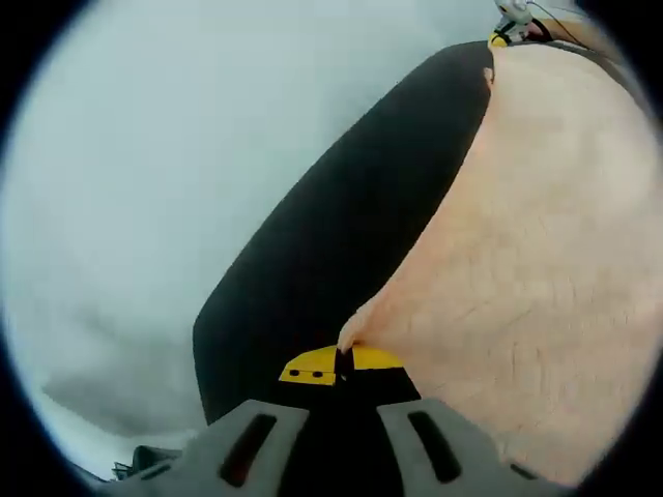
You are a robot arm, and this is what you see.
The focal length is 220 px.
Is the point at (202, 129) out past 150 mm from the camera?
Yes.
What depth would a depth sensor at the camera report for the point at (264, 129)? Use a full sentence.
The range from the camera to the point at (264, 129) is 315 mm.
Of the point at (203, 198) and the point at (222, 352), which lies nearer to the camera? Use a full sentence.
Of the two, the point at (203, 198) and the point at (222, 352), the one nearest the camera is the point at (222, 352).
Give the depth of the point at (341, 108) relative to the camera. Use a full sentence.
The range from the camera to the point at (341, 108) is 383 mm.
